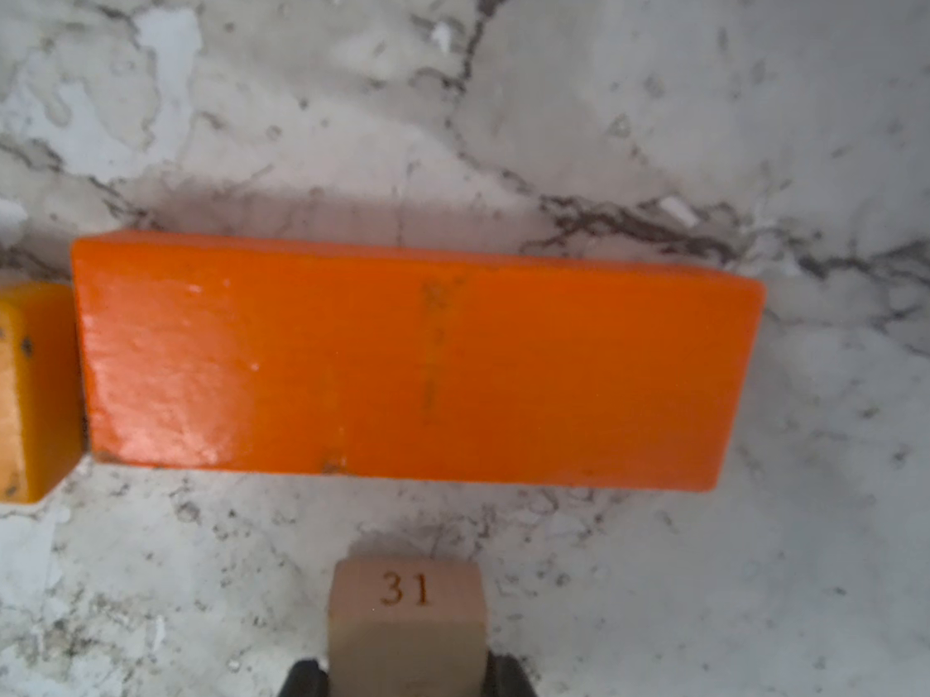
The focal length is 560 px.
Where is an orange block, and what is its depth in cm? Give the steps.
Pixel: (273, 357)
Opposite edges: (82, 344), (741, 386)
Size in pixels = √((741 − 82)² + (386 − 344)²) = 660 px
Real size ≈ 8.7 cm
Distance = focal length × real size / size in pixels = 560 × 8.7 / 660 = 7.4 cm
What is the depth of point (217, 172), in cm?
8.0
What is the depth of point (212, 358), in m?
0.07
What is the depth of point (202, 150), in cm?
7.9
